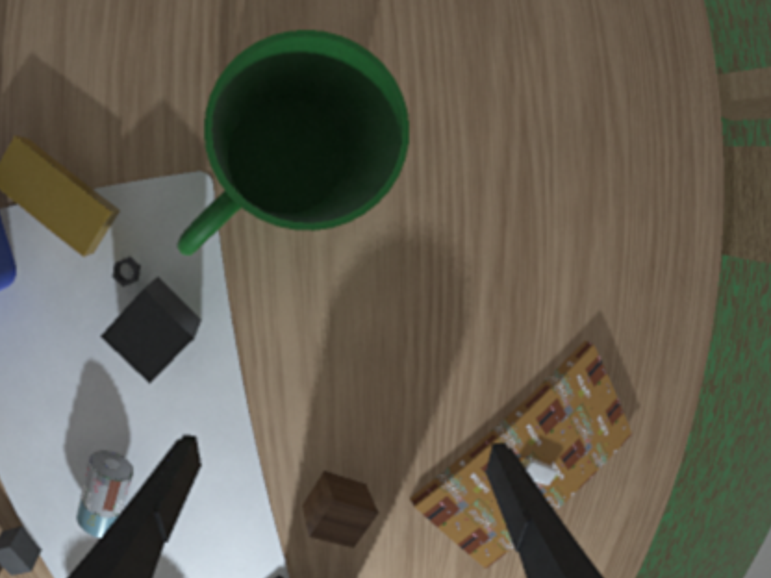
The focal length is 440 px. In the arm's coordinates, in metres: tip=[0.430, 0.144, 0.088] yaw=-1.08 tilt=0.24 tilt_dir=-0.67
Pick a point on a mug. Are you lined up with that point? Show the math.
Mug: at (301, 134)
Going straight down, the gripper lands at: (299, 342)
Error right in the image ≈ -0.002 m
Error up in the image ≈ 0.134 m
Image right, in the arm's axes = (cos(yaw), sin(yaw)) = (cos(-1.08), sin(-1.08)) = (0.471, -0.882)
Image up, in the arm's axes = (-sin(yaw), cos(yaw)) = (0.882, 0.471)
Move = error right * image right + error up * image up = -0.002 * (0.471, -0.882) + 0.134 * (0.882, 0.471) = (0.117, 0.065) m
Target = tip + move = (0.430, 0.144) + (0.117, 0.065) = (0.547, 0.209) m
Length of the move = sqrt(0.117^2 + 0.065^2) = 0.134 m
Lined up (within 0.02 m)? 0.134 >= 0.02, so no
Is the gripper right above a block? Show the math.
Block: at (152, 330)
Going straight down, the gripper lands at: (299, 342)
Error right in the image ≈ -0.088 m
Error up in the image ≈ 0.022 m
Image right, in the arm's axes = (cos(yaw), sin(yaw)) = (cos(-1.08), sin(-1.08)) = (0.471, -0.882)
Image up, in the arm's axes = (-sin(yaw), cos(yaw)) = (0.882, 0.471)
Move = error right * image right + error up * image up = -0.088 * (0.471, -0.882) + 0.022 * (0.882, 0.471) = (-0.022, 0.088) m
Target = tip + move = (0.430, 0.144) + (-0.022, 0.088) = (0.408, 0.232) m
Length of the move = sqrt((-0.022)^2 + 0.088^2) = 0.091 m
Lined up (within 0.02 m)? 0.091 >= 0.02, so no
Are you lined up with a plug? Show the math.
Plug: at (538, 469)
Going straight down, the gripper lands at: (299, 342)
Error right in the image ≈ 0.199 m
Error up in the image ≈ -0.122 m
Image right, in the arm's axes = (cos(yaw), sin(yaw)) = (cos(-1.08), sin(-1.08)) = (0.471, -0.882)
Image up, in the arm's axes = (-sin(yaw), cos(yaw)) = (0.882, 0.471)
Move = error right * image right + error up * image up = 0.199 * (0.471, -0.882) + (-0.122) * (0.882, 0.471) = (-0.014, -0.233) m
Target = tip + move = (0.430, 0.144) + (-0.014, -0.233) = (0.416, -0.089) m
Length of the move = sqrt((-0.014)^2 + (-0.233)^2) = 0.233 m
Lined up (within 0.02 m)? 0.233 >= 0.02, so no
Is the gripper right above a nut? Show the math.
Nut: at (119, 276)
Going straight down, the gripper lands at: (299, 342)
Error right in the image ≈ -0.116 m
Error up in the image ≈ 0.046 m
Image right, in the arm's axes = (cos(yaw), sin(yaw)) = (cos(-1.08), sin(-1.08)) = (0.471, -0.882)
Image up, in the arm's axes = (-sin(yaw), cos(yaw)) = (0.882, 0.471)
Move = error right * image right + error up * image up = -0.116 * (0.471, -0.882) + 0.046 * (0.882, 0.471) = (-0.014, 0.124) m
Target = tip + move = (0.430, 0.144) + (-0.014, 0.124) = (0.416, 0.268) m
Length of the move = sqrt((-0.014)^2 + 0.124^2) = 0.125 m
Lined up (within 0.02 m)? 0.125 >= 0.02, so no
